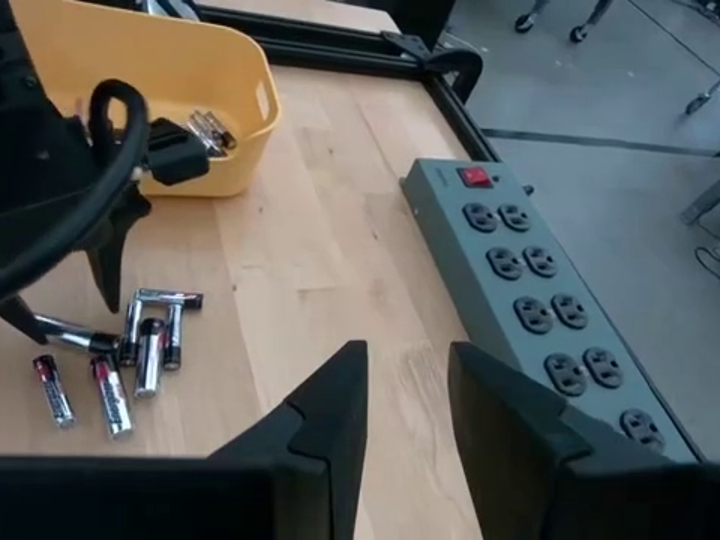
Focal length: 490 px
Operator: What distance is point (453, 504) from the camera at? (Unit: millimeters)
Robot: About 303 mm from the camera.
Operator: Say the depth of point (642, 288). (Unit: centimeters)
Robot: Its depth is about 198.9 cm.
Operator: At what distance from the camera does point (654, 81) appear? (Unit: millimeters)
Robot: Approximately 3668 mm.
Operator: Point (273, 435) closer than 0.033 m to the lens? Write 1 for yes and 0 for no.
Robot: 0
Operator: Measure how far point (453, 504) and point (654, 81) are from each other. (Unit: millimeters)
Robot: They're about 4316 mm apart.
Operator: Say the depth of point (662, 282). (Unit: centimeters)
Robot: Its depth is about 205.7 cm.
